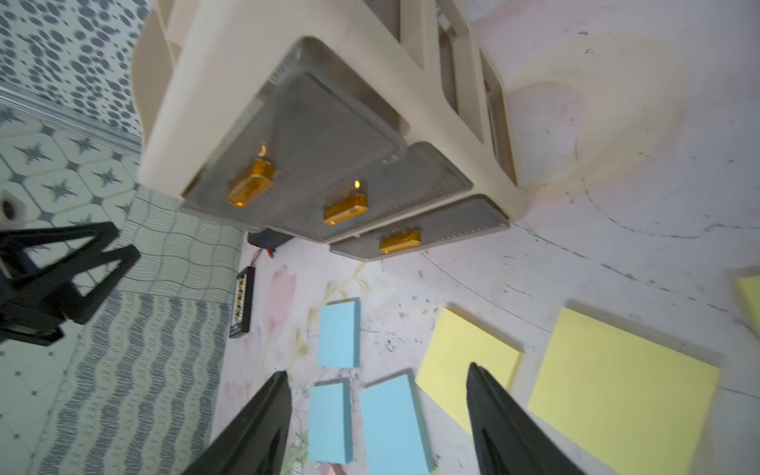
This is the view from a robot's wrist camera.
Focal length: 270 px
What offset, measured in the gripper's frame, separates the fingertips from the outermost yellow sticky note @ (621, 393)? right: 15.8 cm, then down: 7.6 cm, then forward: 4.9 cm
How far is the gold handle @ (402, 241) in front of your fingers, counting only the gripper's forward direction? 16.4 cm
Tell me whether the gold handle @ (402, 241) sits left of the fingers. no
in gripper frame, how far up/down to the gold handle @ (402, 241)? down: 3.4 cm
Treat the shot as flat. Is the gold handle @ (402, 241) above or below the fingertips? above
